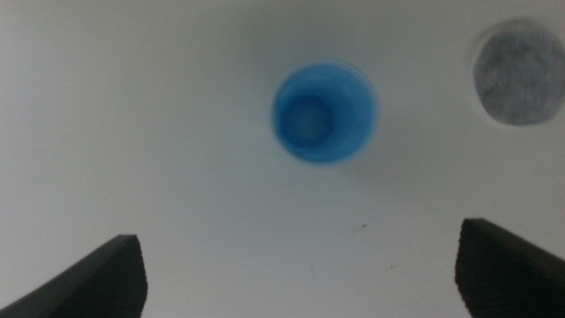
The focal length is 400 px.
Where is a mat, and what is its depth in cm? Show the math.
Position in the image: (520, 72)
Edge pixels: (518, 18), (518, 125)
Apparent size = 125 − 18 = 107 px
True size ≈ 8.9 cm
Distance = focal length × true size ÷ apparent size = 400 × 8.9 ÷ 107 = 33.3 cm
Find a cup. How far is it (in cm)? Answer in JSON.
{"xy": [324, 112], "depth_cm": 32.8}
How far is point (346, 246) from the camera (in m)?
0.33
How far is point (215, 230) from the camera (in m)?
0.33
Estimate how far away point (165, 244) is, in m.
0.32
